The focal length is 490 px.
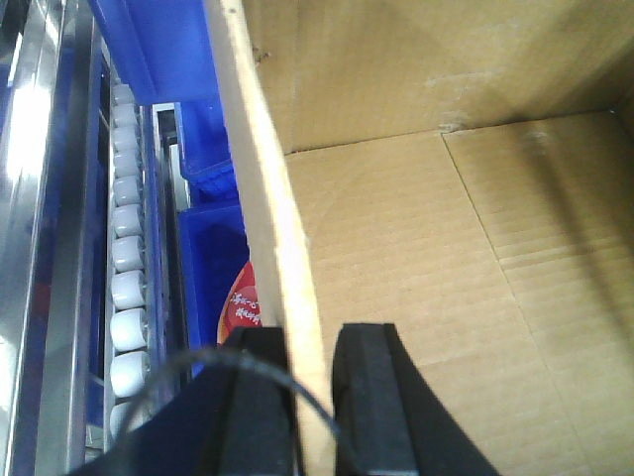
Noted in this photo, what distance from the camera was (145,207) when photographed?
50.6 centimetres

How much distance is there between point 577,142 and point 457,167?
0.102 m

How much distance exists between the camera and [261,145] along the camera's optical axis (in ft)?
0.353

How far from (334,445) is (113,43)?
1.440 feet

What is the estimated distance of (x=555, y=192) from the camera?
0.349 meters

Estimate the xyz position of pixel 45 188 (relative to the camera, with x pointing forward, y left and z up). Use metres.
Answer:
(0.443, 0.234, 0.024)

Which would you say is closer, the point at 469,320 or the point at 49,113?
the point at 469,320

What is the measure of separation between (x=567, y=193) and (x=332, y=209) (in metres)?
0.168

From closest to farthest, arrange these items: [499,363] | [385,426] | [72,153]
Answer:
1. [385,426]
2. [499,363]
3. [72,153]

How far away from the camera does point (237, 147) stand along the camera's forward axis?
0.149 meters

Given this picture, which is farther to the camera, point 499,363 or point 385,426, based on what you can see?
point 499,363

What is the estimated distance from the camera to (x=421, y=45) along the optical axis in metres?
0.282

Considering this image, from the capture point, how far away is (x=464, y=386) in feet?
0.929

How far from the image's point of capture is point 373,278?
0.310 metres

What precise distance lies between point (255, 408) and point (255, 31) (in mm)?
200

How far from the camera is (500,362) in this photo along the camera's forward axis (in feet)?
0.955

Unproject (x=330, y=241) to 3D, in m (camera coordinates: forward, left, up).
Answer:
(0.323, -0.017, -0.017)

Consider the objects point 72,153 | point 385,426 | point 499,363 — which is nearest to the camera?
point 385,426

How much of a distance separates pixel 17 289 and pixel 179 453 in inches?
14.85

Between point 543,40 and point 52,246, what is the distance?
0.405 m

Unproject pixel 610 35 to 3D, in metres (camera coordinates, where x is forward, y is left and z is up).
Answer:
(0.307, -0.191, 0.113)

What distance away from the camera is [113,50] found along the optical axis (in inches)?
17.62

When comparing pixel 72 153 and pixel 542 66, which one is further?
pixel 72 153
